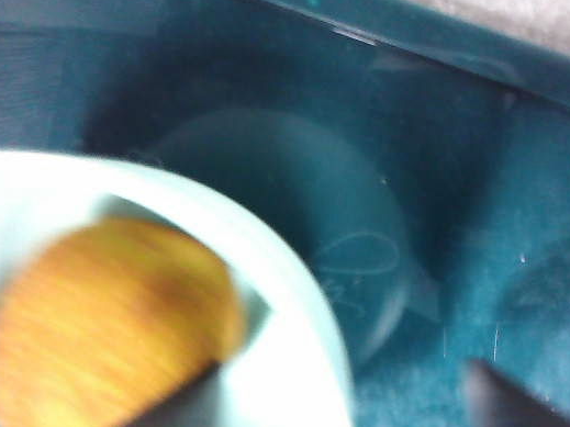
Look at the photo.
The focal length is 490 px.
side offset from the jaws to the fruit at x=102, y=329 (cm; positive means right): -5.3
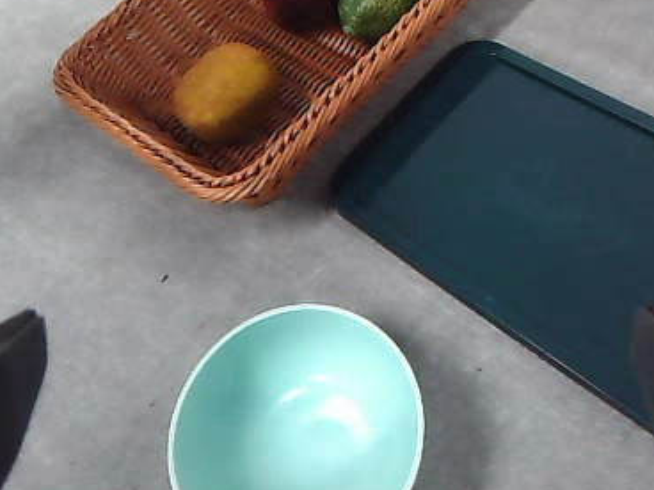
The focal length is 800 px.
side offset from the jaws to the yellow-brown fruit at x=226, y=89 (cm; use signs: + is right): -7.1
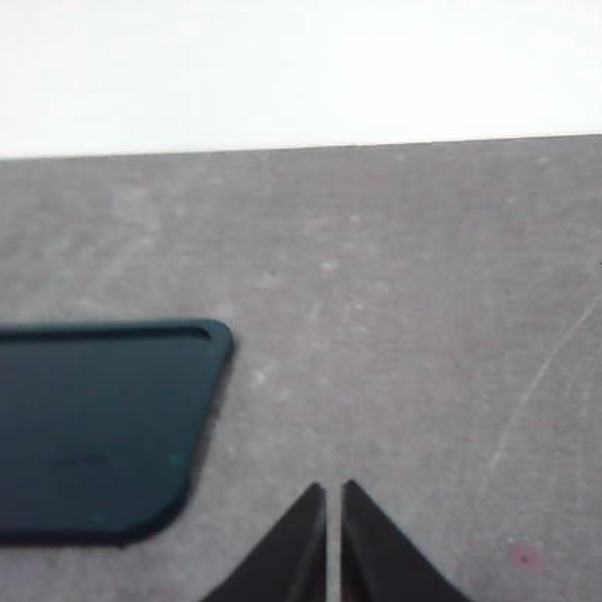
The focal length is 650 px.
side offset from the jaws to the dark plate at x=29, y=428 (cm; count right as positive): -15.0
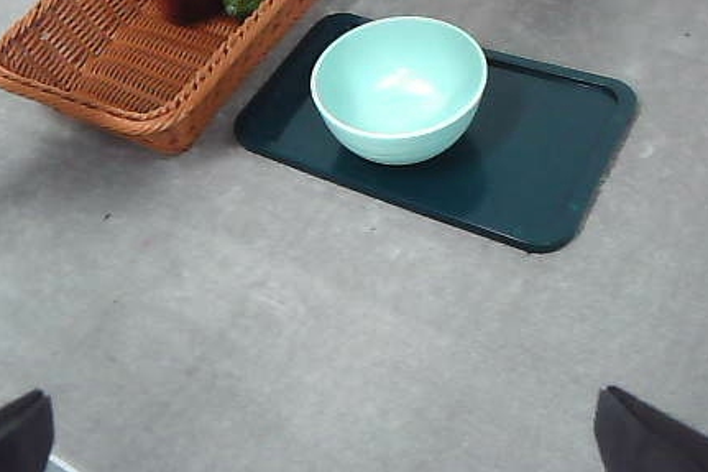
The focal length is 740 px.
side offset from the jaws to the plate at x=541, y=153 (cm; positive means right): 15.2
